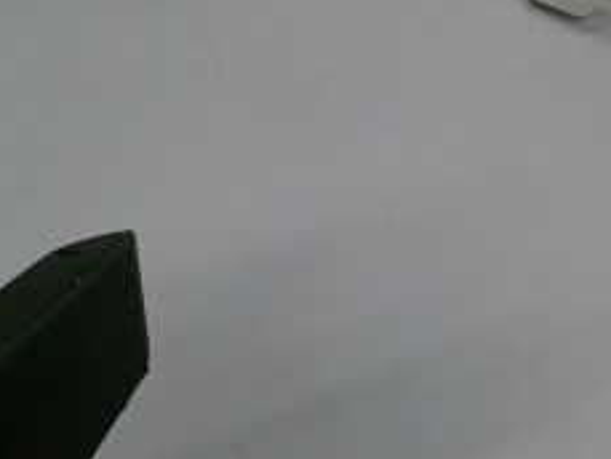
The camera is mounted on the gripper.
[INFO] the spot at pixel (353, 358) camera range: 7.7 inches
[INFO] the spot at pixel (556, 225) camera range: 9.0 inches
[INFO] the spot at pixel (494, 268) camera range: 8.5 inches
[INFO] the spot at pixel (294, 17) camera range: 11.0 inches
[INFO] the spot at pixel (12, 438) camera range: 2.7 inches
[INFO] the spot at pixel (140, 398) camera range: 7.2 inches
